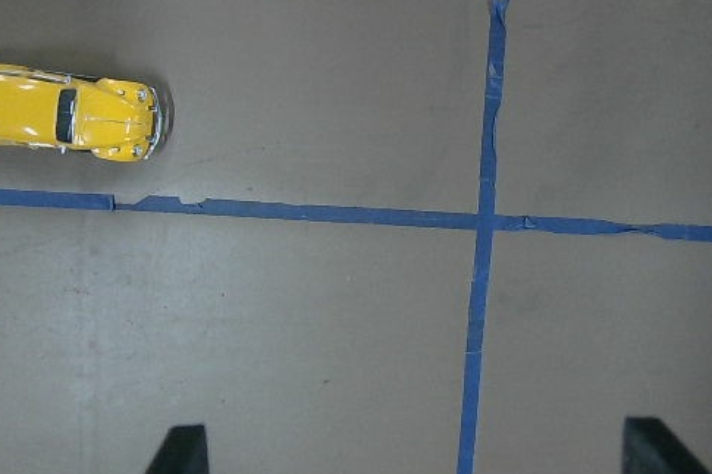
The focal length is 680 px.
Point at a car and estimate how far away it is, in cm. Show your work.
Position in the image: (2, 103)
Endpoints: (50, 147), (61, 72)
Size in pixels = sqrt((61 - 50)**2 + (147 - 72)**2) = 76 px
Actual size ~ 4.5 cm
Depth = focal length * actual size / size in pixels = 680 * 4.5 / 76 = 40.3 cm
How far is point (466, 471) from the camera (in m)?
0.446
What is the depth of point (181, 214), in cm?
42.7
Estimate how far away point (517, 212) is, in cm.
42.3
